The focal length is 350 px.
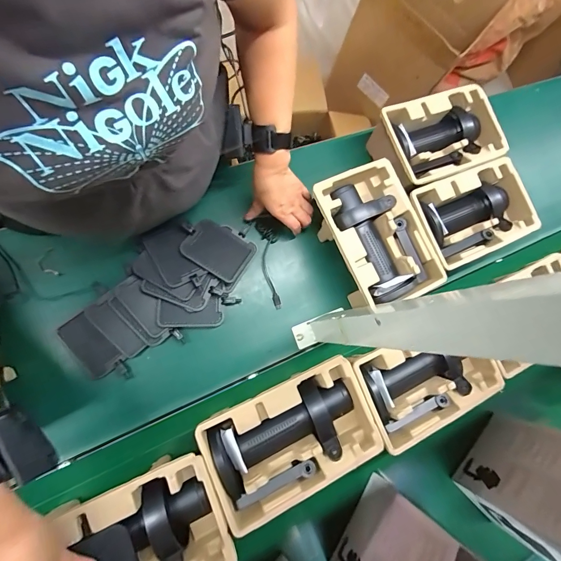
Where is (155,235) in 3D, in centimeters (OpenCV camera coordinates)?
(-19.7, -7.3, 57.2)

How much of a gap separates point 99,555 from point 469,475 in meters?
0.551

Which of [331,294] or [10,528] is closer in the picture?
[10,528]

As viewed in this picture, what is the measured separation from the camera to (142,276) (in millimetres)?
551

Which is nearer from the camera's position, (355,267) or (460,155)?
(355,267)

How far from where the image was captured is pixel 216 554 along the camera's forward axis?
0.466 m

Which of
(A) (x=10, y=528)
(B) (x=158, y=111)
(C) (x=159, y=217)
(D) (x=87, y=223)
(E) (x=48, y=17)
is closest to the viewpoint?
(E) (x=48, y=17)

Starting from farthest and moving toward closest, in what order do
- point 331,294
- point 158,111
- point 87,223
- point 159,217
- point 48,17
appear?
1. point 331,294
2. point 159,217
3. point 87,223
4. point 158,111
5. point 48,17

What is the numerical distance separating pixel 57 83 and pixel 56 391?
1.590 ft

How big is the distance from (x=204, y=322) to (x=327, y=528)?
0.420 meters

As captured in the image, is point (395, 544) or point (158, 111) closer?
point (158, 111)

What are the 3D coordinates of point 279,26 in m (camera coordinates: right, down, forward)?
(0.000, -0.288, 0.382)

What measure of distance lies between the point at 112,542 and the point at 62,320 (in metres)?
0.306

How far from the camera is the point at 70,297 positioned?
0.557 m

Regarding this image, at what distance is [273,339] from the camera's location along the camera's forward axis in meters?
0.593

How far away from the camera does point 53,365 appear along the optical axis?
565mm

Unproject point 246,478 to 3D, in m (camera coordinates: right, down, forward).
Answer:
(-0.043, 0.266, 0.484)

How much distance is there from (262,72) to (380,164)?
239mm

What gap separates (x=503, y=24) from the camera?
1173 mm

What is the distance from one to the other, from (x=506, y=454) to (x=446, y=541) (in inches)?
9.54

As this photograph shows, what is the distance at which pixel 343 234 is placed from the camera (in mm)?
522

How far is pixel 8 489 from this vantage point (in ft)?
1.183

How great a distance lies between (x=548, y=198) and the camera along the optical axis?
2.977 ft
